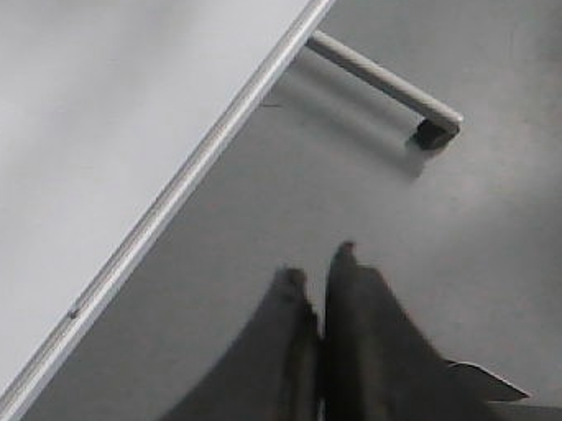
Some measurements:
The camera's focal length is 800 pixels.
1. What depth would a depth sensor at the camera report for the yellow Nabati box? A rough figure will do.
No yellow Nabati box in this image.
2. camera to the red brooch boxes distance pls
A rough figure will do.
Can't see any red brooch boxes.
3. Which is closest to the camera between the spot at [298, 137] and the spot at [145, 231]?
The spot at [145, 231].
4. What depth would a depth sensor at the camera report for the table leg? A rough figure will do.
1.3 m.
